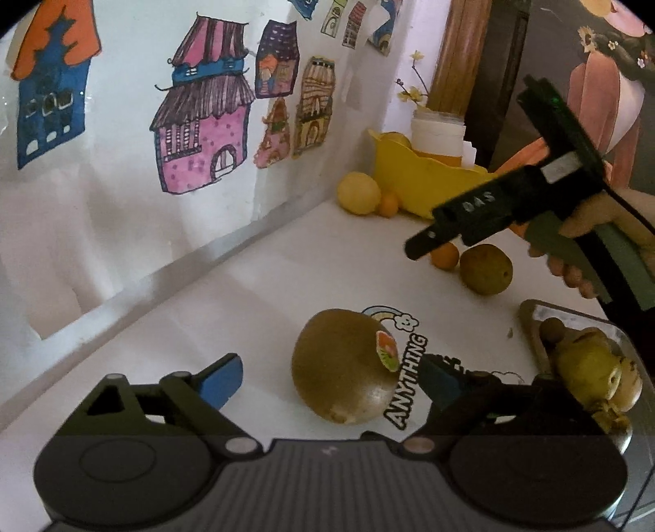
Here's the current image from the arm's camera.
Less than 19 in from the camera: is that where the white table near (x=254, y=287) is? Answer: Yes
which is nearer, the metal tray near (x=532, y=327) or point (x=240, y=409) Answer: Point (x=240, y=409)
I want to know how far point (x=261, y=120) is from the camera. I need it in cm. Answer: 19.7 cm
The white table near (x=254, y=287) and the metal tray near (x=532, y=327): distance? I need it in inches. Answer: 10.5 in
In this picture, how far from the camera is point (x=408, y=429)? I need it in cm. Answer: 15.7 cm
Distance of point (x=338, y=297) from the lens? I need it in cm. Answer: 24.3 cm
